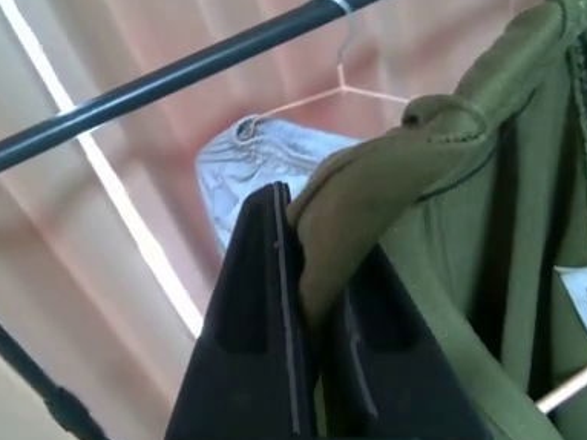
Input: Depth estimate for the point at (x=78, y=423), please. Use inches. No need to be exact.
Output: 21 in
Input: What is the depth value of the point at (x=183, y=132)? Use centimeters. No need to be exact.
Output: 64 cm
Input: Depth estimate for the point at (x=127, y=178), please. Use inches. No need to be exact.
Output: 23 in
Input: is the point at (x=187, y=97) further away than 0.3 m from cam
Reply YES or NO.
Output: YES
